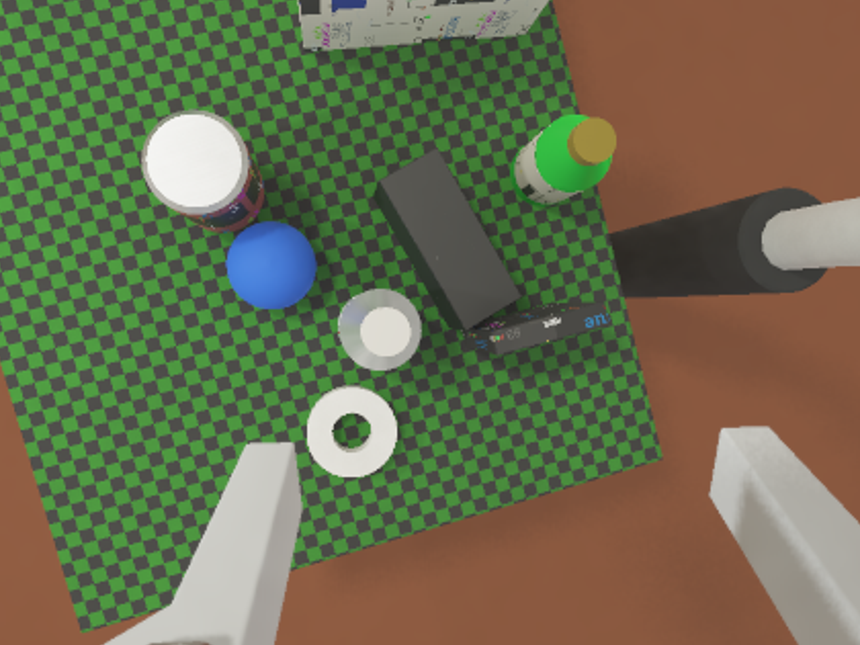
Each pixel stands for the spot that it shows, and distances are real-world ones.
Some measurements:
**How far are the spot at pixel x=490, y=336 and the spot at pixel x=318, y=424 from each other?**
166 millimetres.

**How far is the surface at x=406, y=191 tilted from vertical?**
90 degrees.

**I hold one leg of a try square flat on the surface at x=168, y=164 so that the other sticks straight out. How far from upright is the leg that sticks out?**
0 degrees.

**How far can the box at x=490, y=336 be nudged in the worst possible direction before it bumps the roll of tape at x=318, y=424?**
81 millimetres.

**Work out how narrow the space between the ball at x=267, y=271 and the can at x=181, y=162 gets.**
7 millimetres.

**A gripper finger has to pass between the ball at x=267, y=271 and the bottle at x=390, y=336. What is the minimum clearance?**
30 millimetres.

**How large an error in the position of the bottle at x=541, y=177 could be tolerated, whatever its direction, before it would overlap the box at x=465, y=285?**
58 millimetres.

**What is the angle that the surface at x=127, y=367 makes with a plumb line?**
90 degrees.

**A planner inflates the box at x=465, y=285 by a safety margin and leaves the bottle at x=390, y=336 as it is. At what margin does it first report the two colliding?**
27 millimetres.

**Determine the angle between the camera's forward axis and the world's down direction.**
8 degrees.

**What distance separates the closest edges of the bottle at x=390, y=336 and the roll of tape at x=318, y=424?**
23 millimetres.

